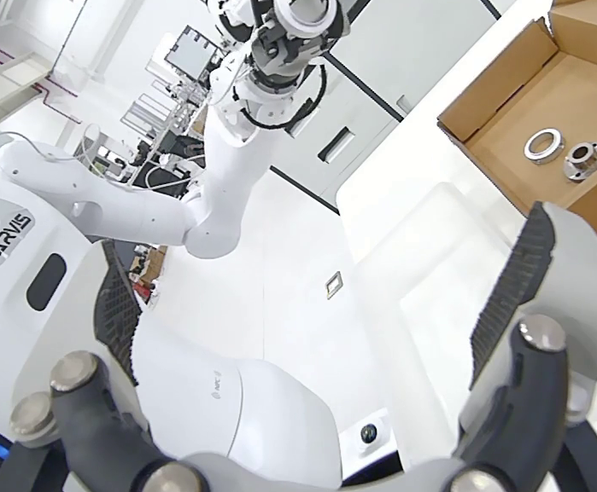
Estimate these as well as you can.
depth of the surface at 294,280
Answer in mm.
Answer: Close to 2572 mm.
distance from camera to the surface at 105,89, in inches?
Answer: It's about 215.5 in away.
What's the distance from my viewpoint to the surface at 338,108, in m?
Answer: It's about 1.044 m away.
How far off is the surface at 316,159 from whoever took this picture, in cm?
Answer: I'd say 111.3 cm.
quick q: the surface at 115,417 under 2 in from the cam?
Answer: no
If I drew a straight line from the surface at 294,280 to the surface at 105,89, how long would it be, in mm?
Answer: Around 4486 mm, point to point.
